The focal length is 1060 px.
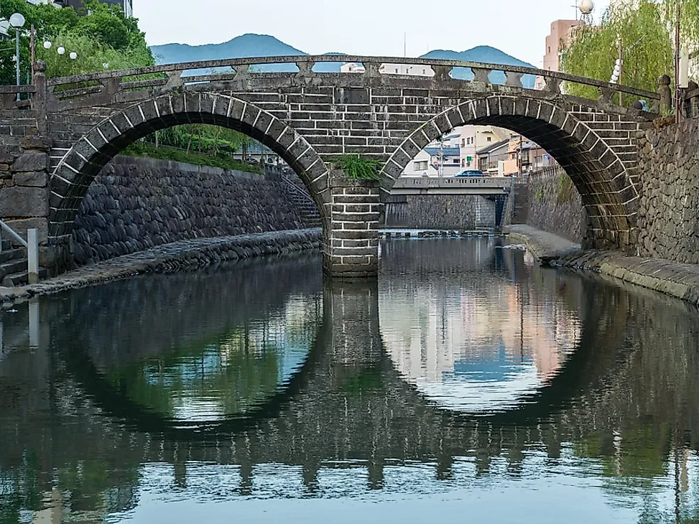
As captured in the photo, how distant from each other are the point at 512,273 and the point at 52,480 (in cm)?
2665

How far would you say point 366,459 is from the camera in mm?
9094

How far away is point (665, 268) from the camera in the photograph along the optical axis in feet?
88.6

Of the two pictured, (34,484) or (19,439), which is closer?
(34,484)

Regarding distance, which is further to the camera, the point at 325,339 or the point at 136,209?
the point at 136,209

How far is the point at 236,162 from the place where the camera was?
63319mm

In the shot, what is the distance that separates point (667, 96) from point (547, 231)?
30.3 m

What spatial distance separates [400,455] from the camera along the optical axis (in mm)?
9228

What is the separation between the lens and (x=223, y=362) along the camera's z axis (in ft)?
48.2

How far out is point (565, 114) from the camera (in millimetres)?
31540

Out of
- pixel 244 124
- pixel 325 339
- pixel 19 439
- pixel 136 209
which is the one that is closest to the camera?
pixel 19 439

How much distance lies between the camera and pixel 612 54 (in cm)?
4091

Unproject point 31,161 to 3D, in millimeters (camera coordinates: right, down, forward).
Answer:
(-8222, -2614, 27313)

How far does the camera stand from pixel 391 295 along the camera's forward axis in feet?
85.4

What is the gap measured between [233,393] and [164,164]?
35471 mm

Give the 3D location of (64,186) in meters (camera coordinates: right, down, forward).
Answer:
(-7.81, -2.06, 28.88)

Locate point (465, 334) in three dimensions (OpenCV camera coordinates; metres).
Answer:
(1.95, 1.22, 17.69)

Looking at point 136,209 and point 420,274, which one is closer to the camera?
point 420,274

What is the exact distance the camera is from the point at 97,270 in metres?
30.8

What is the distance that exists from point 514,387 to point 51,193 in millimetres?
19173

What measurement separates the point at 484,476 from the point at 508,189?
227 feet

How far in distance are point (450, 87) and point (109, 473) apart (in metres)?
23.4

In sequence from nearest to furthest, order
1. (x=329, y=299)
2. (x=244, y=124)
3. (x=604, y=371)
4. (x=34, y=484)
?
(x=34, y=484) < (x=604, y=371) < (x=329, y=299) < (x=244, y=124)
